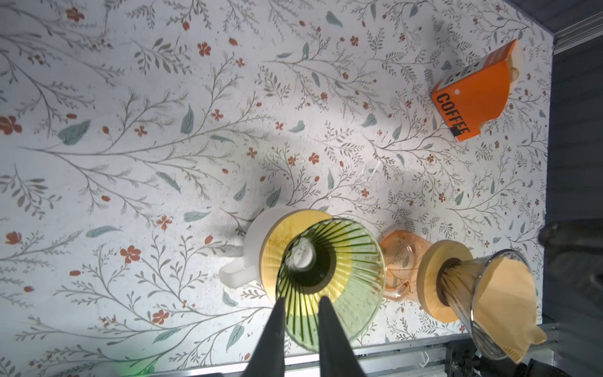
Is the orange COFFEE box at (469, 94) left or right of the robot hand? right
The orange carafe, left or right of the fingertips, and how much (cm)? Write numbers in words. right by seventeen centimetres
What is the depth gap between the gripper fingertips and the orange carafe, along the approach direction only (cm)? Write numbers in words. twenty-two centimetres
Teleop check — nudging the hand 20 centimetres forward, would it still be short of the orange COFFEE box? yep
